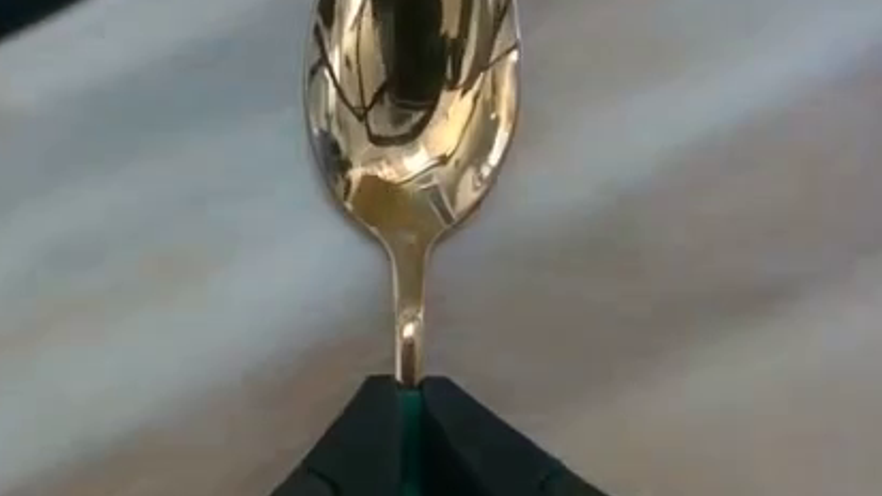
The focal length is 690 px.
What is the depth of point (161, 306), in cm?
11.8
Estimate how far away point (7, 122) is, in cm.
12.1
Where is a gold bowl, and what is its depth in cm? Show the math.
Position in the image: (413, 50)
Opposite edges: (311, 137), (509, 144)
Apparent size = sqrt((509 - 311)**2 + (144 - 137)**2) = 198 px
Real size ~ 3.3 cm
Depth = focal length * real size / apparent size = 690 * 3.3 / 198 = 11.5 cm
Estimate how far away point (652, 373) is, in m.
0.12
